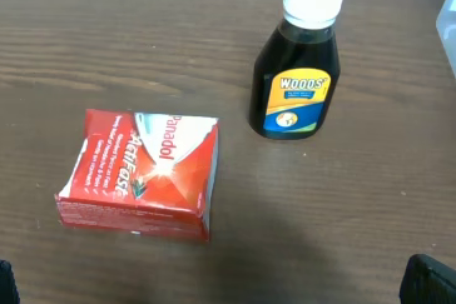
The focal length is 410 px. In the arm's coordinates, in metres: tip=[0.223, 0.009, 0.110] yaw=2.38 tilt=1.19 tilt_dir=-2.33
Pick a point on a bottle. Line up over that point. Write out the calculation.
Bottle: at (297, 66)
Where the gripper would land: below the image
Error right in the image ~ 0.057 m
Error up in the image ~ 0.148 m
Image right, in the arm's axes = (cos(yaw), sin(yaw)) = (cos(2.38), sin(2.38)) = (-0.724, 0.690)
Image up, in the arm's axes = (-sin(yaw), cos(yaw)) = (-0.690, -0.724)
Move = error right * image right + error up * image up = 0.057 * (-0.724, 0.690) + 0.148 * (-0.690, -0.724) = (-0.143, -0.068) m
New position = tip + move = (0.223, 0.009) + (-0.143, -0.068) = (0.080, -0.059) m
Distance to move = sqrt((-0.143)**2 + (-0.068)**2) = 0.158 m
Lined up before moving (within 0.02 m)? 0.158 >= 0.02, so no
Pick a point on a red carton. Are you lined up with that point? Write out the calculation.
Red carton: at (138, 189)
Where the gripper would land: below the image
Error right in the image ~ -0.032 m
Error up in the image ~ 0.086 m
Image right, in the arm's axes = (cos(yaw), sin(yaw)) = (cos(2.38), sin(2.38)) = (-0.724, 0.690)
Image up, in the arm's axes = (-sin(yaw), cos(yaw)) = (-0.690, -0.724)
Move = error right * image right + error up * image up = -0.032 * (-0.724, 0.690) + 0.086 * (-0.690, -0.724) = (-0.036, -0.084) m
New position = tip + move = (0.223, 0.009) + (-0.036, -0.084) = (0.187, -0.075) m
Distance to move = sqrt((-0.036)**2 + (-0.084)**2) = 0.091 m
Lined up (within 0.02 m)? 0.091 >= 0.02, so no
